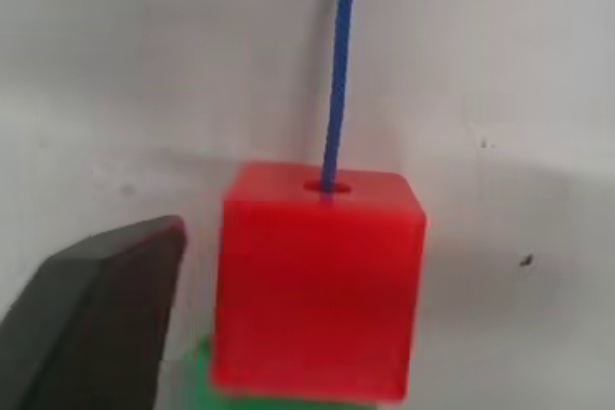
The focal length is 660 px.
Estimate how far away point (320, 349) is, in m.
0.090
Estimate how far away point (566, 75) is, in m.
0.109
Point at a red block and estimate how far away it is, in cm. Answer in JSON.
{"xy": [317, 278], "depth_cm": 8.9}
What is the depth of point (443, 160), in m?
0.112
